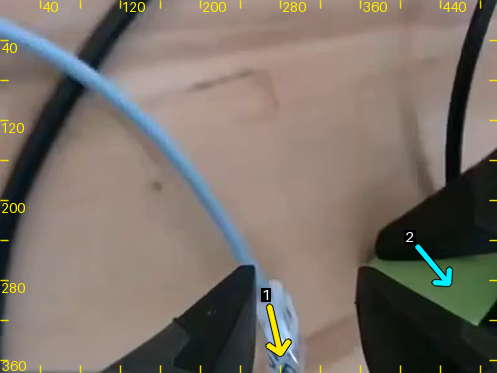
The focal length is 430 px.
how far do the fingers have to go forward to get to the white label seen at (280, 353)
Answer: 1.3 cm
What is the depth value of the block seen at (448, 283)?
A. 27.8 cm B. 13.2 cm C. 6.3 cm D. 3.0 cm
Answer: B. 13.2 cm
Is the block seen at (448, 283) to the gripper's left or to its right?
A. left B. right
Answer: B. right
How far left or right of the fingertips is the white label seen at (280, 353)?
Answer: 0.6 cm to the left
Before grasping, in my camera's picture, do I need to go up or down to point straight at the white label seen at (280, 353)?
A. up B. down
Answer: B. down
